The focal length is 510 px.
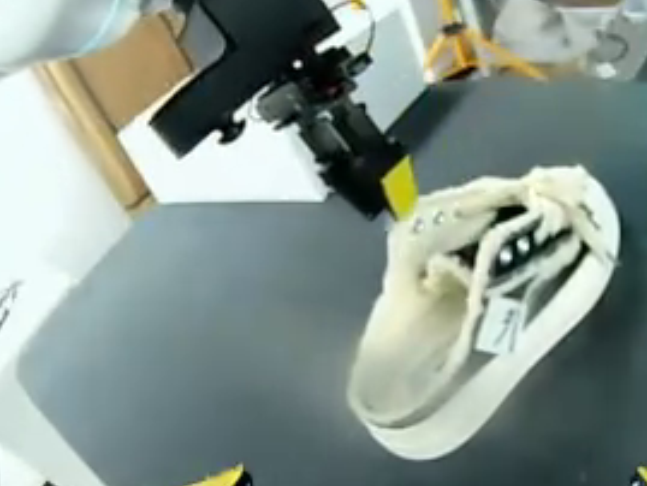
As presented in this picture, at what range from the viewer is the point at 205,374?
45.1cm

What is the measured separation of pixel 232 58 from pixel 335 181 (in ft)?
0.369

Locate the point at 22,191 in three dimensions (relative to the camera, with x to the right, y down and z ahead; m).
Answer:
(-0.935, -0.180, 1.363)

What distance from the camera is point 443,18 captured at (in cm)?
217.7

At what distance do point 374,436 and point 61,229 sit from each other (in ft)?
4.747

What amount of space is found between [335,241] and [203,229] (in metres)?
0.238

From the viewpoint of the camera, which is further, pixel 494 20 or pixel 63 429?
pixel 494 20

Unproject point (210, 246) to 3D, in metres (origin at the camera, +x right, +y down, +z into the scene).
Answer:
(-0.144, 0.002, 0.637)

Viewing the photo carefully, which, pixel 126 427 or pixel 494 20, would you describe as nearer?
pixel 126 427

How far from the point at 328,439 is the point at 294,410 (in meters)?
0.044

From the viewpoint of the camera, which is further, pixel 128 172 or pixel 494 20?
pixel 494 20

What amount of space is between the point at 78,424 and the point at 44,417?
3.53 inches

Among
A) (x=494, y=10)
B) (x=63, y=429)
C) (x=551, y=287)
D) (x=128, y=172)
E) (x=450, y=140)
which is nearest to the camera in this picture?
(x=551, y=287)

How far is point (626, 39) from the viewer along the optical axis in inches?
61.37

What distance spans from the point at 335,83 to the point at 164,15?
58.23 inches

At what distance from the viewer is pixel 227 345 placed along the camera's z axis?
468 mm

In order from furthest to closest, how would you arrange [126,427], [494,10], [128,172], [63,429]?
[494,10] > [128,172] > [63,429] > [126,427]

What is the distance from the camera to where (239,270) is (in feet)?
1.834

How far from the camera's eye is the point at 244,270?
0.554 m

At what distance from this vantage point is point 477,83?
694mm

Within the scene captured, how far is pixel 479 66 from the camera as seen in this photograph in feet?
7.962

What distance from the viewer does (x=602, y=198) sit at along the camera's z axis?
33.3 cm

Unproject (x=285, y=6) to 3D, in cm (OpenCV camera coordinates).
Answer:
(-2.6, -12.6, 25.3)
